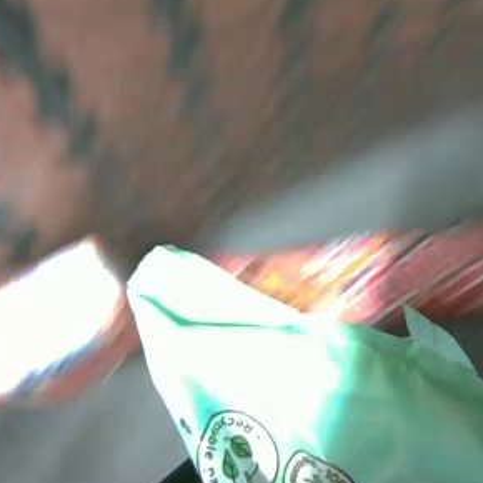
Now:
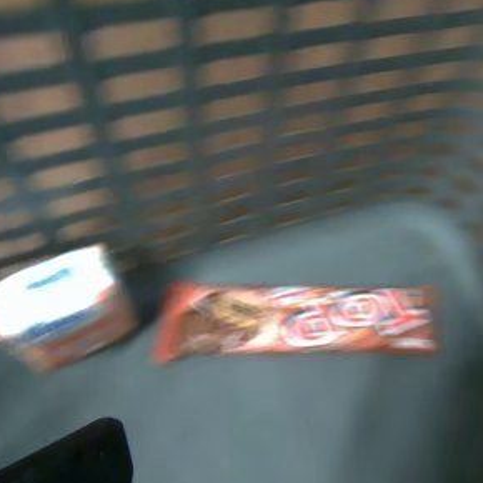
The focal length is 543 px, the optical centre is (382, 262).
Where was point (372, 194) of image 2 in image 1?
[423, 106]
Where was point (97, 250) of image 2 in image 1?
[89, 246]
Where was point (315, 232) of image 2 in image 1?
[358, 166]
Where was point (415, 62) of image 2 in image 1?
out of view
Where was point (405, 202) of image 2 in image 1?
[462, 109]
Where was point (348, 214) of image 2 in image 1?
[395, 136]
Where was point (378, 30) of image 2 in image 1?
out of view
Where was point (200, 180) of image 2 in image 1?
[211, 128]
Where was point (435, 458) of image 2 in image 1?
out of view
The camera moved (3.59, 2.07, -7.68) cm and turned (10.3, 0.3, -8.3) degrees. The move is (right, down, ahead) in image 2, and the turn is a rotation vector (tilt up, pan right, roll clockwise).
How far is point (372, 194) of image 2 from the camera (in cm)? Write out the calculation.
Same point in image 1: (423, 106)
Lens distortion: small
Corrected for the turn = (423, 106) rotated by (-10.3, -0.3, 8.3) degrees = (433, 214)
Disparity in x = 433 - 372 = 61 px
Pixels from centre = 433 - 382 = 51 px
Depth = (focal length * move right - pixels from centre * move ahead) / disparity = (543 * 3.59 - 51 * (-7.68)) / 61 = (1949.37 - (-391.68)) / 61 = 2341.05 / 61 = 38.4 cm
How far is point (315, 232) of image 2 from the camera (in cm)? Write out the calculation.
Same point in image 1: (358, 166)
Lens distortion: small
Corrected for the turn = (358, 166) rotated by (-10.3, -0.3, 8.3) degrees = (362, 262)
Disparity in x = 362 - 315 = 47 px
Pixels from centre = 362 - 382 = -20 px
Depth = (focal length * move right - pixels from centre * move ahead) / disparity = (543 * 3.59 - (-20) * (-7.68)) / 47 = (1949.37 - 153.6) / 47 = 1795.77 / 47 = 38.2 cm
